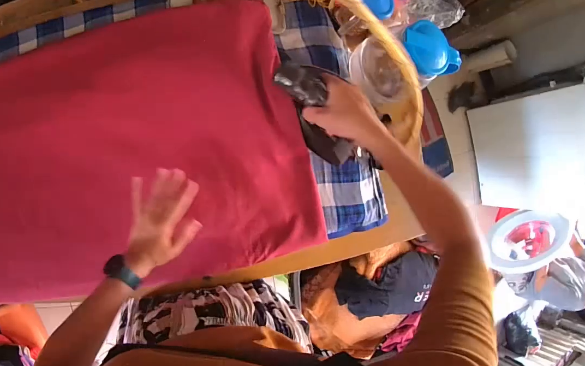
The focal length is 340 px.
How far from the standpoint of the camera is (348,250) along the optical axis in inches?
29.77

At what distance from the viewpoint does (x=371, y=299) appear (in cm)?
75.9

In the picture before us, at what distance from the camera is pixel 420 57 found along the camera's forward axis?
0.484m

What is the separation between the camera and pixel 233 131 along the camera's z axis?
21.50 inches

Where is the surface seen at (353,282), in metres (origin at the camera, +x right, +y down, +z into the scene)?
(0.152, 0.237, 0.778)

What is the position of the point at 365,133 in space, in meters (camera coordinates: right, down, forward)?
(0.099, -0.063, 0.439)

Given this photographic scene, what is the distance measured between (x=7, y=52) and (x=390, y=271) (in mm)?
973

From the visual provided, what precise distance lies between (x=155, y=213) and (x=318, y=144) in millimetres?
300

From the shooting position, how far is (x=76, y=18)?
476mm

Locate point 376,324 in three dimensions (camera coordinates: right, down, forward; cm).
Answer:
(24.4, 38.7, 85.5)

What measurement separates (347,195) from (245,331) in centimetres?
35.1

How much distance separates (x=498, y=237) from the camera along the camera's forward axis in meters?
1.327

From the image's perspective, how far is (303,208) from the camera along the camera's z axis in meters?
0.591

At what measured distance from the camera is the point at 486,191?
1638 mm

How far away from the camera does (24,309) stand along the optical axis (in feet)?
2.317
